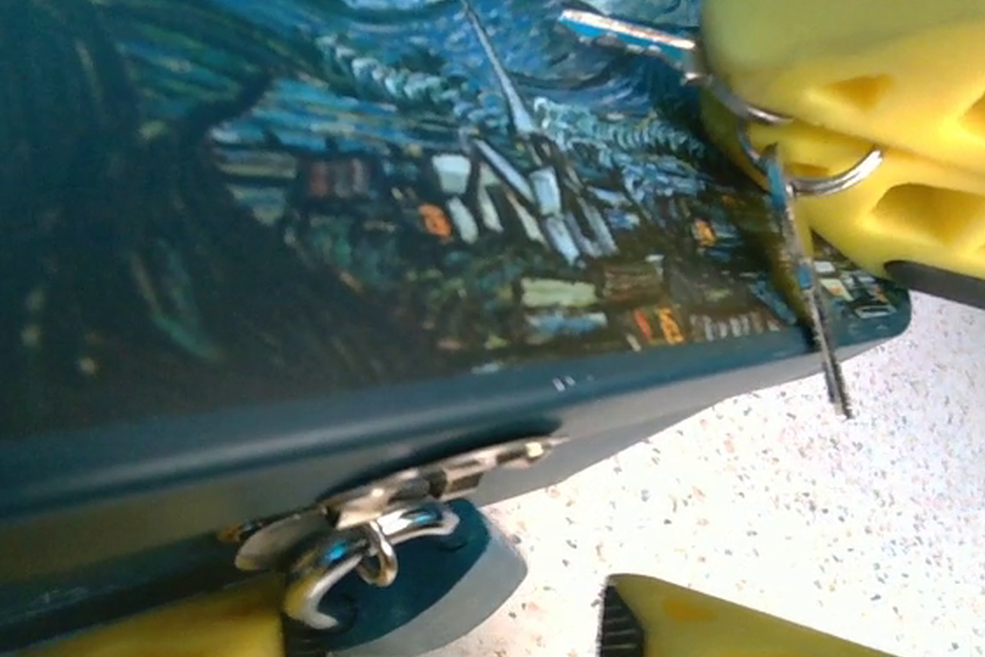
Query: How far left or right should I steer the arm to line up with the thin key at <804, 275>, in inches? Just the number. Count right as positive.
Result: 1.5
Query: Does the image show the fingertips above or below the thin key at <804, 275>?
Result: below
